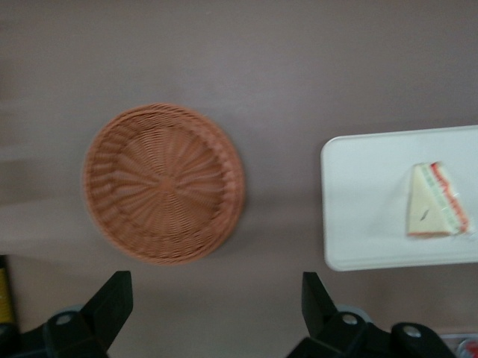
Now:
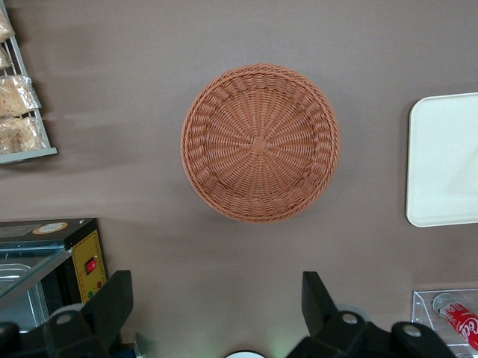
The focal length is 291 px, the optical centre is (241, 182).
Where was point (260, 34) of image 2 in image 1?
[167, 73]
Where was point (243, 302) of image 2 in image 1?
[160, 348]
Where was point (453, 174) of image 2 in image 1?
[372, 215]
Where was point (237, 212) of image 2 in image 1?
[143, 253]
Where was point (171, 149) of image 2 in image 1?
[82, 185]
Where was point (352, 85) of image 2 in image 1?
[262, 123]
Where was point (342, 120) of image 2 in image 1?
[254, 158]
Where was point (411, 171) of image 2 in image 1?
[329, 212]
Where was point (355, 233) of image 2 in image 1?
[274, 276]
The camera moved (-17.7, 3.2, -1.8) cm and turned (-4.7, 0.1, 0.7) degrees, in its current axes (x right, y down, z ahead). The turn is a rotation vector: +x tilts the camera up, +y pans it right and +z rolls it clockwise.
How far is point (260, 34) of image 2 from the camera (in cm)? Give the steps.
Same point in image 1: (167, 73)
Lens distortion: small
With the camera's turn undone = (167, 73) rotated by (4.7, -0.1, -0.7) degrees = (162, 46)
Disparity in x = 162 − 260 = -98 px
Pixels from centre = 162 − 241 = -79 px
Depth = (focal length × move right − pixels from centre × move ahead) / disparity = (291 × (-17.7) − (-79) × (-1.8)) / (-98) = (-5150.7 − 142.2) / (-98) = -5292.9 / (-98) = 54.0 cm
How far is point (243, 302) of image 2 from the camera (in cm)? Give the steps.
Same point in image 1: (160, 348)
Lens distortion: small
With the camera's turn undone = (160, 348) rotated by (4.7, -0.1, -0.7) degrees = (165, 319)
Disparity in x = 165 − 243 = -78 px
Pixels from centre = 165 − 241 = -76 px
Depth = (focal length × move right − pixels from centre × move ahead) / disparity = (291 × (-17.7) − (-76) × (-1.8)) / (-78) = (-5150.7 − 136.8) / (-78) = -5287.5 / (-78) = 67.8 cm
